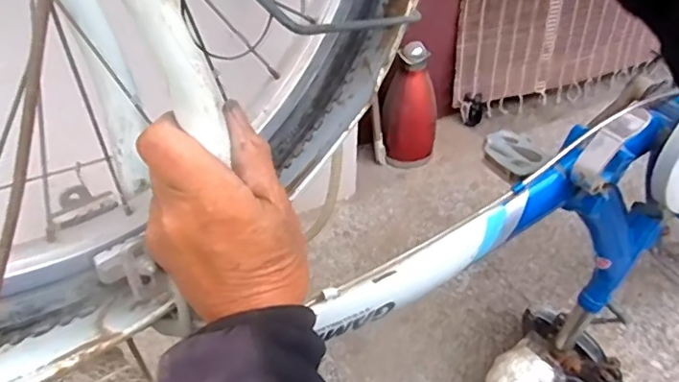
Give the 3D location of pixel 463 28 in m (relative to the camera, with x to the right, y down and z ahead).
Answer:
(0.309, -0.404, 1.363)

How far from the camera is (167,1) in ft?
0.701

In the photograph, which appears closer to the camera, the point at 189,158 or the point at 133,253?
the point at 189,158

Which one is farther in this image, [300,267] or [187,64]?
[300,267]

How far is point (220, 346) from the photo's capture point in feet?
0.827

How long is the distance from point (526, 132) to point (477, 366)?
81.6 cm

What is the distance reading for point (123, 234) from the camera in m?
0.310

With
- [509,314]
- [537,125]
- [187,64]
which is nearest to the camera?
[187,64]

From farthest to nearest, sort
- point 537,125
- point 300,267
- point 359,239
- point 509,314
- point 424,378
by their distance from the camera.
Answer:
1. point 537,125
2. point 359,239
3. point 509,314
4. point 424,378
5. point 300,267

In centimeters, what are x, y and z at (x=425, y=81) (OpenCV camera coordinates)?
(19.6, -25.0, 124.9)

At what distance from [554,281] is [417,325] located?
30.3cm

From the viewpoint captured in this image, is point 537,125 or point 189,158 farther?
point 537,125

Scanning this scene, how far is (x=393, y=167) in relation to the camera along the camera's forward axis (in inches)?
52.93

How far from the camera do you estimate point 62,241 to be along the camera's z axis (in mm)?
299

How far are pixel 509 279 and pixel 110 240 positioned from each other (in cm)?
92.9

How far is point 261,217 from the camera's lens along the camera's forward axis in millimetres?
268

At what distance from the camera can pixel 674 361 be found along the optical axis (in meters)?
0.928

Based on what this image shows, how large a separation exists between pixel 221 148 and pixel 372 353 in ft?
2.514

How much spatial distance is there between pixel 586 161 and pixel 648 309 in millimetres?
664

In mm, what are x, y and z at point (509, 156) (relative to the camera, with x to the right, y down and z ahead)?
(226, -45, 727)

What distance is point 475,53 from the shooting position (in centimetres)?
141.8

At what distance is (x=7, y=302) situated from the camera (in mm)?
274
